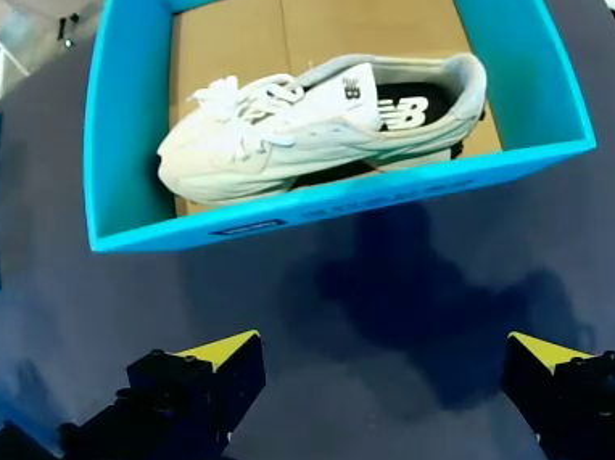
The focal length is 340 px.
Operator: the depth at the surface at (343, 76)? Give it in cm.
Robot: 22.1 cm or so.
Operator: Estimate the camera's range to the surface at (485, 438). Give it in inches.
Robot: About 11.9 in from the camera.
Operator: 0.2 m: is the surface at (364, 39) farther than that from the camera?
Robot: Yep.
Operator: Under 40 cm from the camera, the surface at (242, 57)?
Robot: Yep.
